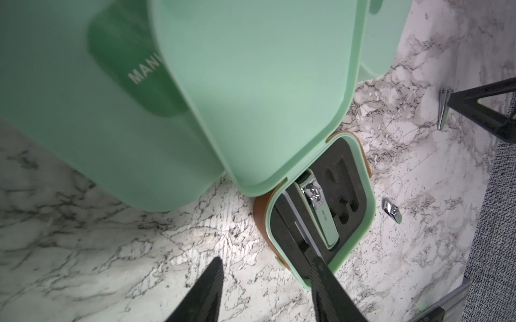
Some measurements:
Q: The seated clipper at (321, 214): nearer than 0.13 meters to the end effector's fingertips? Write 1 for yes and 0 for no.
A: 1
